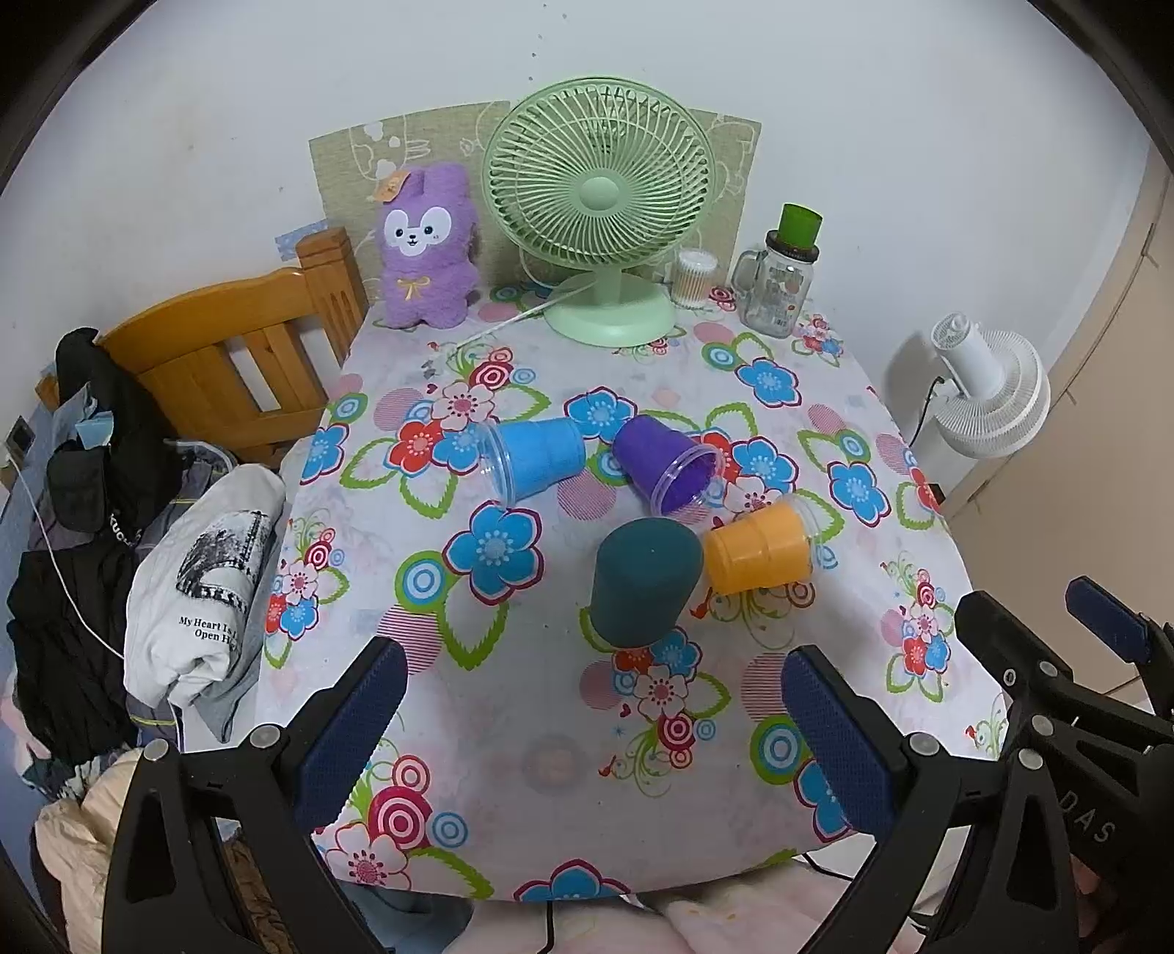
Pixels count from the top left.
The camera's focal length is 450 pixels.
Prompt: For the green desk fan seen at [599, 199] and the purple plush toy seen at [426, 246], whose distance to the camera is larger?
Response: The purple plush toy.

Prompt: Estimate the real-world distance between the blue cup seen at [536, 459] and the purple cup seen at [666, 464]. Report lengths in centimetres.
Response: 10.4cm.

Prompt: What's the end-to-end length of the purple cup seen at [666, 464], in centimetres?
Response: 9.5cm.

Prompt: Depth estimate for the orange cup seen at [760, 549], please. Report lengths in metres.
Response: 0.320m.

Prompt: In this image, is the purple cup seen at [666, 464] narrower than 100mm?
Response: Yes.

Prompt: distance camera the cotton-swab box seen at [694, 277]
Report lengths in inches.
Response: 21.6in.

